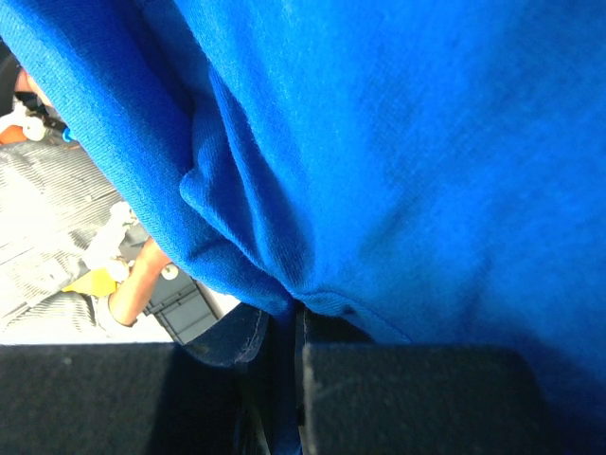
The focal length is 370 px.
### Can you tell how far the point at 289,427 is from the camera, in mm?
Approximately 107 mm.

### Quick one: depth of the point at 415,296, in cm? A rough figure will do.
About 8 cm.

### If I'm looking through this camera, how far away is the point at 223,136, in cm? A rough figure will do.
Roughly 10 cm.

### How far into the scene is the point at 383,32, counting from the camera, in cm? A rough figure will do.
Its depth is about 5 cm.

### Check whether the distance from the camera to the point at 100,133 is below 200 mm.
Yes.

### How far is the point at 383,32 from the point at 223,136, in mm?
The distance is about 56 mm.

